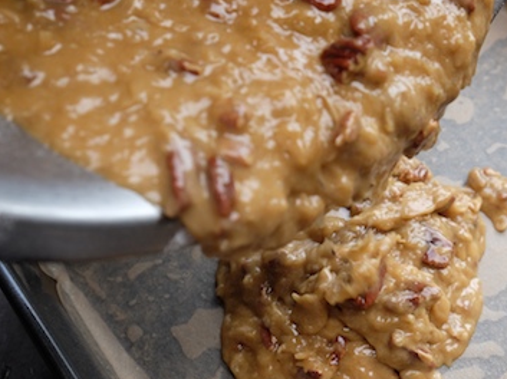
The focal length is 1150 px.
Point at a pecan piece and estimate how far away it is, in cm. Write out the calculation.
Pixel: (180, 177)
Edge pixels: (177, 148), (181, 211)
Span in pixels = sqrt((181 - 177)^2 + (211 - 148)^2) = 63 px
Actual span ≈ 2.0 cm
Distance from the camera = focal length * actual span / span in pixels = 1150 * 2.0 / 63 = 36.5 cm
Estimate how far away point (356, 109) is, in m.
0.40
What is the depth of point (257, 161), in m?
0.38
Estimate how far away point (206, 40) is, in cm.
38.7
